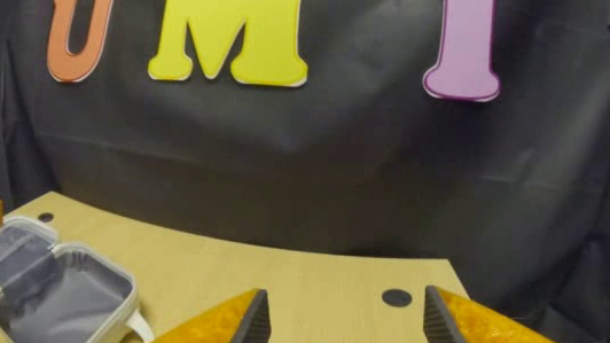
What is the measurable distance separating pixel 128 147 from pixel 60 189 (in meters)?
0.319

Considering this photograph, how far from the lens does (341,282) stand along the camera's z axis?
662 mm

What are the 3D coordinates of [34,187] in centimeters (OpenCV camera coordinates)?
(-78.7, 5.2, 88.3)

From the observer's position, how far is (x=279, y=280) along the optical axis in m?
0.659

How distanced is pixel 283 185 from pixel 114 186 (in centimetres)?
41.9

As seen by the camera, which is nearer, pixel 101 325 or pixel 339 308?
pixel 101 325

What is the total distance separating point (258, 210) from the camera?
0.773m

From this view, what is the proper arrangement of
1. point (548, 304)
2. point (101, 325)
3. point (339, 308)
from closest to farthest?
point (101, 325) < point (339, 308) < point (548, 304)

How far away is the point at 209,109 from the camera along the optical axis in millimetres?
717

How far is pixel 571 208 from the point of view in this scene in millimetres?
719

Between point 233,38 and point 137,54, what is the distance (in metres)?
0.239

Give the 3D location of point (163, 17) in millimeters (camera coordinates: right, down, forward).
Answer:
(-310, -369, 707)

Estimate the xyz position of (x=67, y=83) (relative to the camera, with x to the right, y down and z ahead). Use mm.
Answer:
(-585, -239, 762)

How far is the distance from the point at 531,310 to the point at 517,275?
174mm

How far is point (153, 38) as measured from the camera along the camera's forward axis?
72.6 centimetres

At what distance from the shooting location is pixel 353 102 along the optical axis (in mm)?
666

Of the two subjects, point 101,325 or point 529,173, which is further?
point 529,173

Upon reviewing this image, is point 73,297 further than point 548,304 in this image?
No

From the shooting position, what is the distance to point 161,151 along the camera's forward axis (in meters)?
0.769

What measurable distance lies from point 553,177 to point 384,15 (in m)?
0.519

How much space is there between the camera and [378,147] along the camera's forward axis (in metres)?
0.691

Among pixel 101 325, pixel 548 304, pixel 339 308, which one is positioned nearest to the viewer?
pixel 101 325

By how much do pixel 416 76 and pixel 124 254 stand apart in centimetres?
69.4
